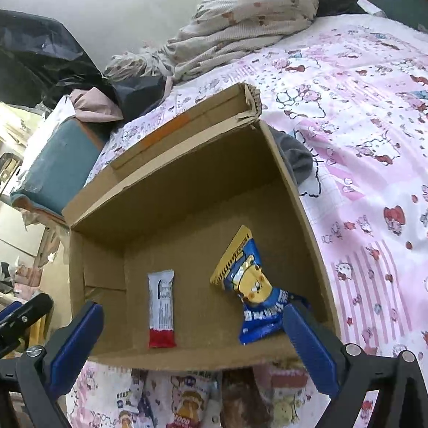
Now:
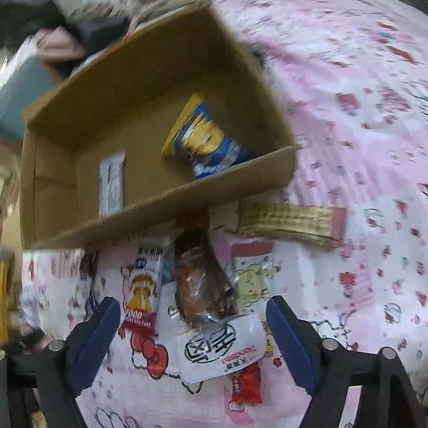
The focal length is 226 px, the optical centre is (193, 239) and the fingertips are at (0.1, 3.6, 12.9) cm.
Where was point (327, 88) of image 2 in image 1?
[375, 200]
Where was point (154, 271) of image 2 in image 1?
[203, 390]
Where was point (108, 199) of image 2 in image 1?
[158, 316]
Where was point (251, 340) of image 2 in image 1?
out of view
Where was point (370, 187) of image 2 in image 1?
[402, 322]
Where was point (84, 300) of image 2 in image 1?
[136, 401]
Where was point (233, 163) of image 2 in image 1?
[279, 314]
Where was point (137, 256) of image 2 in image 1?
[187, 374]
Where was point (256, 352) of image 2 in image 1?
out of view
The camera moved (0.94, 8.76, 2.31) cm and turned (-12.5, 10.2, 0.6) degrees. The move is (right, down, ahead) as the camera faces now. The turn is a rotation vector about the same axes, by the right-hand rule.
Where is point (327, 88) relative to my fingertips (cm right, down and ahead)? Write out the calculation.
Match in image 1: (375, 200)
Lens distortion: too large to triangulate
Depth by eye ≈ 18.3 cm
Right of the camera ≈ 15.6 cm
Down from the camera ≈ -17.6 cm
Offset = (right, down, depth) - fingertips = (15.6, -17.6, 18.3) - (0.1, 3.6, 12.9) = (15.5, -21.2, 5.4) cm
Between the fingers? no
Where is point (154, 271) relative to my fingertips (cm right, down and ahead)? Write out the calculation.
Match in image 1: (203, 390)
Lens distortion: too large to triangulate
Depth by eye ≈ 21.9 cm
Right of the camera = (x - centre x) * depth / focal length = (154 - 193) * 21.9 / 226 = -3.8 cm
Down from the camera = (y - centre y) * depth / focal length = (271 - 239) * 21.9 / 226 = 3.1 cm
Offset = (right, down, depth) - fingertips = (-3.8, 3.1, 21.9) - (0.1, 3.6, 12.9) = (-3.9, -0.5, 9.0) cm
Between the fingers? no
